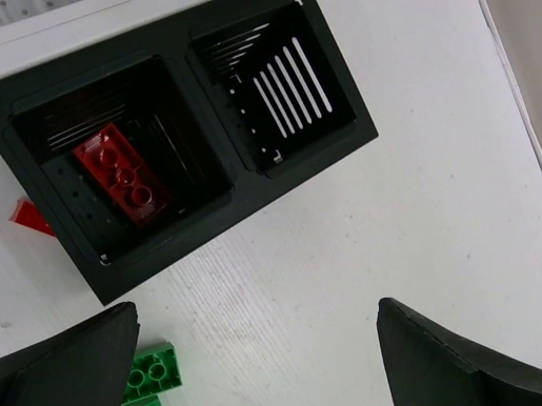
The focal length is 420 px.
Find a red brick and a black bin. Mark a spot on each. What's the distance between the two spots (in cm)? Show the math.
Red brick: at (122, 174), depth: about 28.6 cm
Black bin: at (142, 262), depth: about 20.0 cm
Offset across the image: about 7.2 cm
Depth offset = 28.6 - 20.0 = 8.6 cm
Straight-line distance = sqrt(offset across the image^2 + depth offset^2) = sqrt(7.2^2 + 8.6^2) = 11.2 cm
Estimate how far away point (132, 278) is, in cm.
19.8
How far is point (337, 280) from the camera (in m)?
0.40
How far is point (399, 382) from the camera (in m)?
0.12
